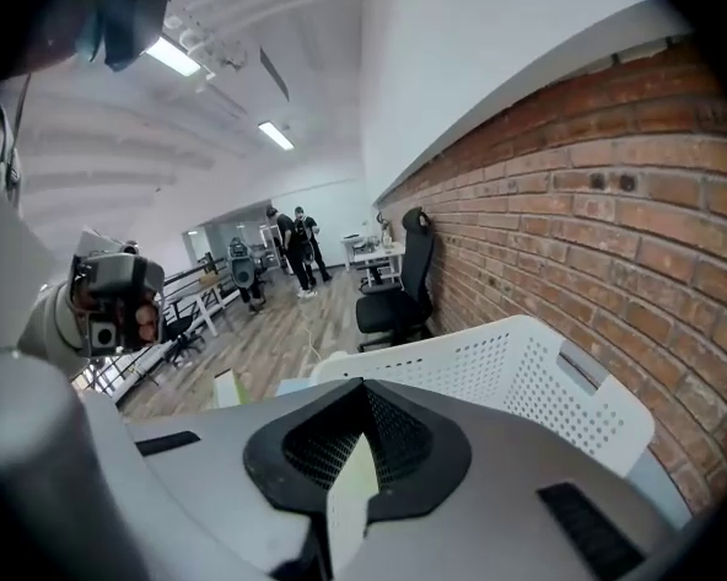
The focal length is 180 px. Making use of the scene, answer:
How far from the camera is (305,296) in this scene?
10.921ft

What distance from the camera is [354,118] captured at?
2.819 meters

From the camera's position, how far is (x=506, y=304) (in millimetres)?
601

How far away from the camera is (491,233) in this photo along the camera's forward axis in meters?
0.621

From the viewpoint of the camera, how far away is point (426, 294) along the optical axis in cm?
130.1

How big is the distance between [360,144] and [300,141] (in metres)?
1.374

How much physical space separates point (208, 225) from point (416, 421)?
19.801 ft

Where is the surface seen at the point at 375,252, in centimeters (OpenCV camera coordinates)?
(13.3, -43.5, 208.0)

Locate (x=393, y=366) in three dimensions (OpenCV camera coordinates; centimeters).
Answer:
(4.5, 11.3, 26.2)

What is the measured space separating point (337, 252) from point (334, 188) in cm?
154.5

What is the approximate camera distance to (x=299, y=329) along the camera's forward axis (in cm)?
227.4

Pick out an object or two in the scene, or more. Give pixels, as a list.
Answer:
- brick wall (607, 216)

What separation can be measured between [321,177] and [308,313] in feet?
10.639

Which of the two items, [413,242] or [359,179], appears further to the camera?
[359,179]

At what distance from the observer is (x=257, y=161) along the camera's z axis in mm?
3512

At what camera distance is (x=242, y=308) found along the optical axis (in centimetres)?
331.5

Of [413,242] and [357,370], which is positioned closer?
[357,370]

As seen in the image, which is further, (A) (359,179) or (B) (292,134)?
(A) (359,179)
